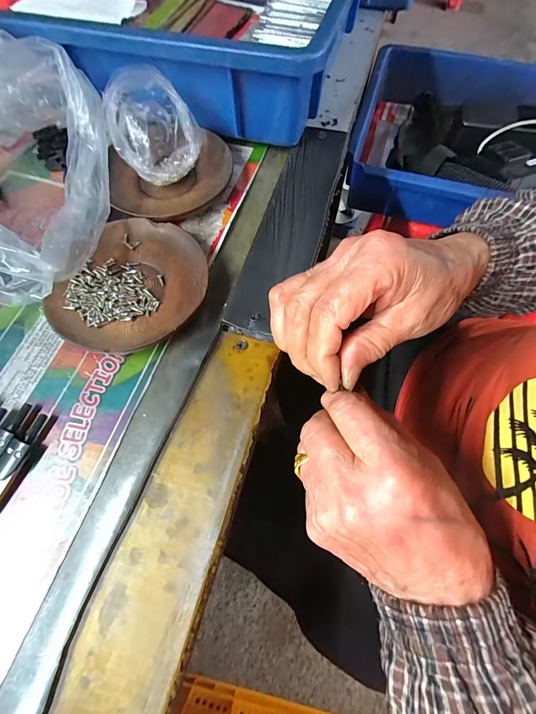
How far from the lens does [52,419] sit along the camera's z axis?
0.707 ft

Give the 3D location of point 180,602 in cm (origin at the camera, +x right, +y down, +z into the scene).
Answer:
(-4.7, 13.0, 17.3)

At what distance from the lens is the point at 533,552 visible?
178 mm

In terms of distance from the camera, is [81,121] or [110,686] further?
[81,121]

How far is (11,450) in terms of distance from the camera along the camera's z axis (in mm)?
197

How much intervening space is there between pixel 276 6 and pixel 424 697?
62.5cm

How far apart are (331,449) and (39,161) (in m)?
0.366

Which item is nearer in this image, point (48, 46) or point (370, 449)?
point (370, 449)

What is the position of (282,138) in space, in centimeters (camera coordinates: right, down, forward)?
(1.3, -19.7, 29.4)

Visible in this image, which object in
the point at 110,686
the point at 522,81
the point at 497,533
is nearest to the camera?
the point at 110,686

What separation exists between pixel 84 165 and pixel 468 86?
23.03 inches

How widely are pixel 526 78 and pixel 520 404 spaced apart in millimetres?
570

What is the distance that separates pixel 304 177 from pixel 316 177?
1.2 centimetres

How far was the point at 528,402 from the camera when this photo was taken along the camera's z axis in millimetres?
199

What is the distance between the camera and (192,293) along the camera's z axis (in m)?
0.236

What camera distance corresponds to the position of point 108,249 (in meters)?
0.257

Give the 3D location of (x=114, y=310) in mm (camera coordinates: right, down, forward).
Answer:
(-111, -33, 235)

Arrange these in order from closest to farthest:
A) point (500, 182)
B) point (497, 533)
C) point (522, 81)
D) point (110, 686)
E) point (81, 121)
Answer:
1. point (110, 686)
2. point (497, 533)
3. point (81, 121)
4. point (500, 182)
5. point (522, 81)

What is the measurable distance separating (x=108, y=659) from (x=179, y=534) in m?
0.064

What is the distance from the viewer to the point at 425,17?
1815mm

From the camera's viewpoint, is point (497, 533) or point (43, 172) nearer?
point (497, 533)

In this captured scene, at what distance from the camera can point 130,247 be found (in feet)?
0.850

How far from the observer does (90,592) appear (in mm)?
175
